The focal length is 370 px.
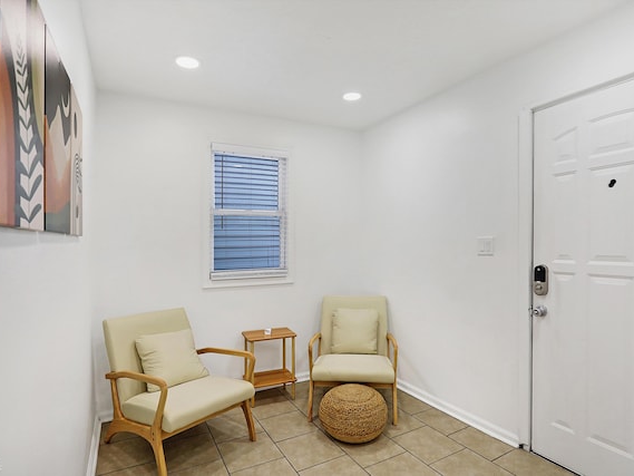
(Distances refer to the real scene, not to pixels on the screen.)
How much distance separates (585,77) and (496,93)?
58cm

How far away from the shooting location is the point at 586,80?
207 centimetres

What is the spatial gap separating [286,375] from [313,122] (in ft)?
8.11

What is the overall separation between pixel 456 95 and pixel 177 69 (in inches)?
82.0

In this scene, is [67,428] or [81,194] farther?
[81,194]

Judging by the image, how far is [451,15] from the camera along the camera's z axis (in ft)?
6.59

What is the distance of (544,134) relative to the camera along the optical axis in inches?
90.7

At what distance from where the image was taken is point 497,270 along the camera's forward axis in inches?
101

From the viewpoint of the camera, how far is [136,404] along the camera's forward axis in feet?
7.62

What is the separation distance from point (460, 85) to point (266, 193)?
1942 millimetres

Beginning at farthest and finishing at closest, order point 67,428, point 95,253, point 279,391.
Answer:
point 279,391 → point 95,253 → point 67,428

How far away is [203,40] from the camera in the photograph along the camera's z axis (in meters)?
2.28

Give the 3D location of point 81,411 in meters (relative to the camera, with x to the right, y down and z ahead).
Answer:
(-1.18, 0.87, 1.90)

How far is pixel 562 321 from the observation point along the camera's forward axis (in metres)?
2.21

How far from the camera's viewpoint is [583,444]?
83.2 inches

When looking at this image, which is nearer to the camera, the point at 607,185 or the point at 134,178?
the point at 607,185

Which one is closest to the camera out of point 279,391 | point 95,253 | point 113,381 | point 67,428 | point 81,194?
point 67,428

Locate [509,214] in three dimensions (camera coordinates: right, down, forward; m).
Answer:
(1.30, -0.16, 2.50)

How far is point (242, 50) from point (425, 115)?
163 cm

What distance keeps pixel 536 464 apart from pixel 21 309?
2727 mm

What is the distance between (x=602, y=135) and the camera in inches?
79.6

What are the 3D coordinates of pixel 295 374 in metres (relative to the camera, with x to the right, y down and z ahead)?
(-0.21, 1.35, 3.73)
